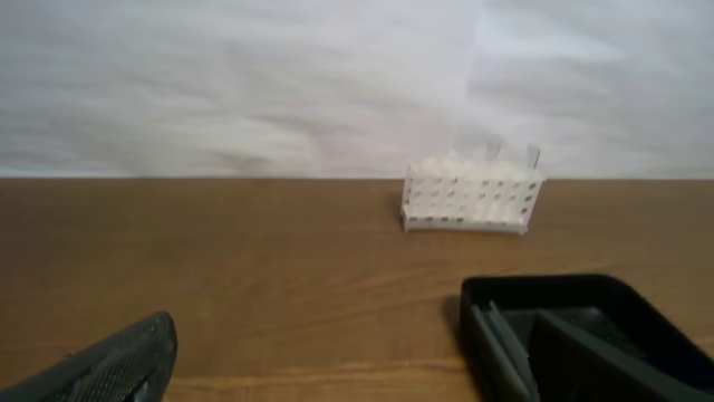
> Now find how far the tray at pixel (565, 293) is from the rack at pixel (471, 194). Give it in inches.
roughly 6.6 inches
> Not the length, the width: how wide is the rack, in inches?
roughly 3.7 inches
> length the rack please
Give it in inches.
roughly 7.3 inches
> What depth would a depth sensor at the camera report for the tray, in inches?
roughly 15.1 inches
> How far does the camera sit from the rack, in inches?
roughly 19.5 inches
